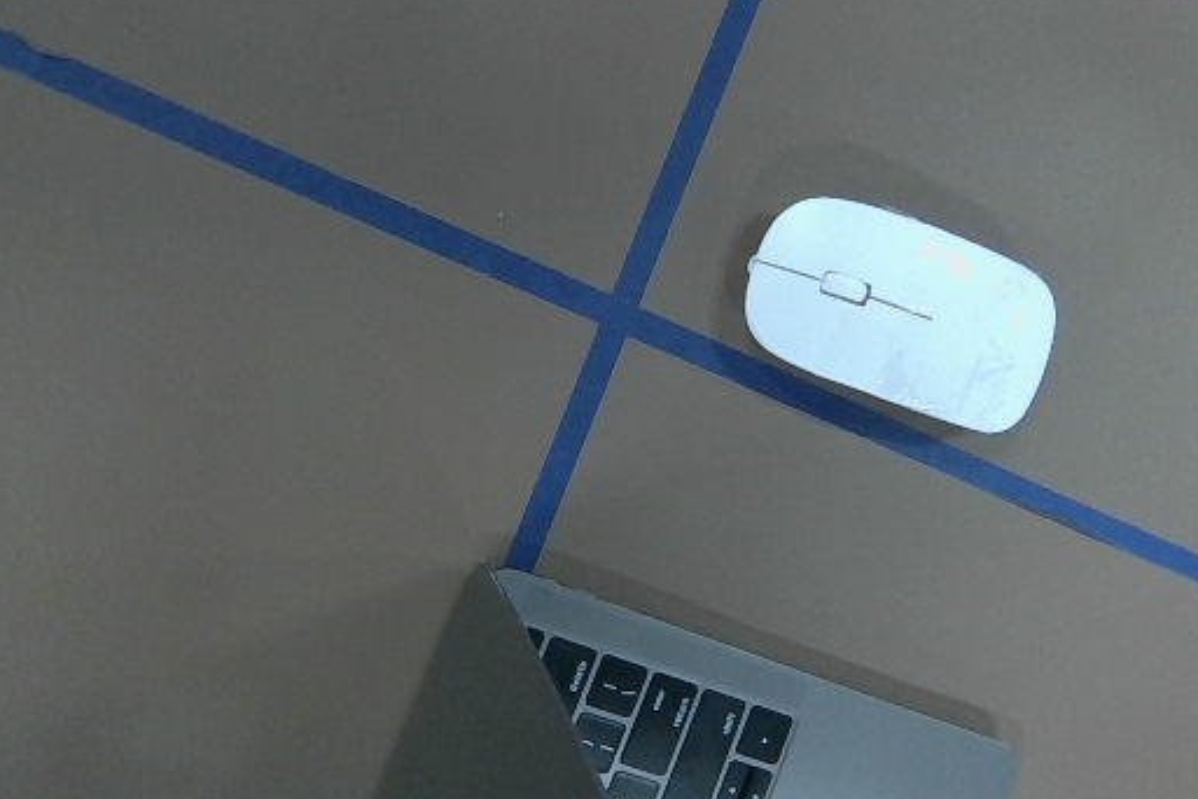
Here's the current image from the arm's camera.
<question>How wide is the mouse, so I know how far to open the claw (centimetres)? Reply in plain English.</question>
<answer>Side to side, the width of the mouse is about 5.8 centimeters.</answer>
